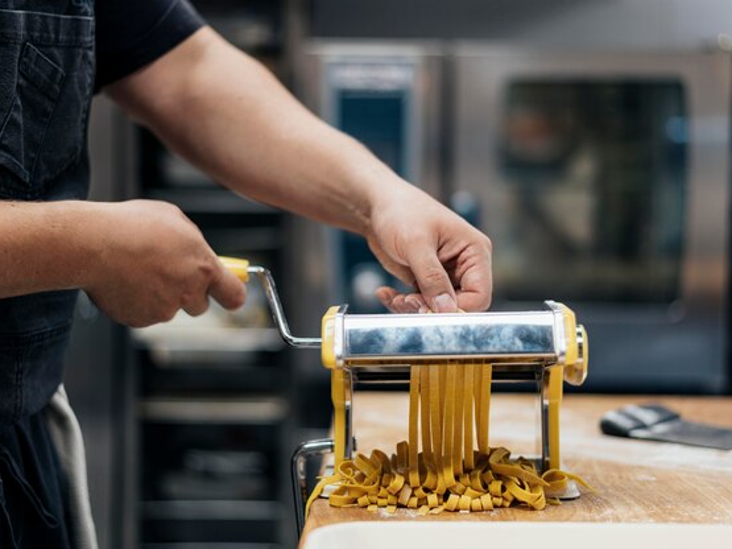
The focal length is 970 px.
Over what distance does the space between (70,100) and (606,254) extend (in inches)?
68.6

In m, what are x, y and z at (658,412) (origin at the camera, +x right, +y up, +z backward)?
(0.38, -0.18, -1.26)

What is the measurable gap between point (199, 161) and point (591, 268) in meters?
1.50

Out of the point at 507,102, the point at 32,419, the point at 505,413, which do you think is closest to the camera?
the point at 32,419

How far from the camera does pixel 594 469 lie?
104cm

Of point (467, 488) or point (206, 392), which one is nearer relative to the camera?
point (467, 488)

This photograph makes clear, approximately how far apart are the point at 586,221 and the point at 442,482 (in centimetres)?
171

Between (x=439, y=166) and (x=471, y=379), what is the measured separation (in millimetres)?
1652

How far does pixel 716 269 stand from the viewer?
2.49 meters

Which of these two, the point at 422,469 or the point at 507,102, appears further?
the point at 507,102

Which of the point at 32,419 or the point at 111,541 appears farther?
the point at 111,541

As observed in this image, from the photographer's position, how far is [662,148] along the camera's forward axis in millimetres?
2475

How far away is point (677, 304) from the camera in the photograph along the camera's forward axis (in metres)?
2.50

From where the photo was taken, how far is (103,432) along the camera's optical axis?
262 centimetres

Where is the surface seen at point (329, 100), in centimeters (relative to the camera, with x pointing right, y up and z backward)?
(-10, 45, -251)

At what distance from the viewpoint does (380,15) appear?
9.84 feet

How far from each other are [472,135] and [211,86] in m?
1.37

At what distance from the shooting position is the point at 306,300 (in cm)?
255

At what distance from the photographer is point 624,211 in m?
2.50

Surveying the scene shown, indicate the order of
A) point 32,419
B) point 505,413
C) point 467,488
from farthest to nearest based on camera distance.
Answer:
point 505,413 → point 32,419 → point 467,488

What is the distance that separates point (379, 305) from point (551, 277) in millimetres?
453

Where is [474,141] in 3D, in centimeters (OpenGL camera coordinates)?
(28, 34, -249)

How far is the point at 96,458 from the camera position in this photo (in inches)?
103
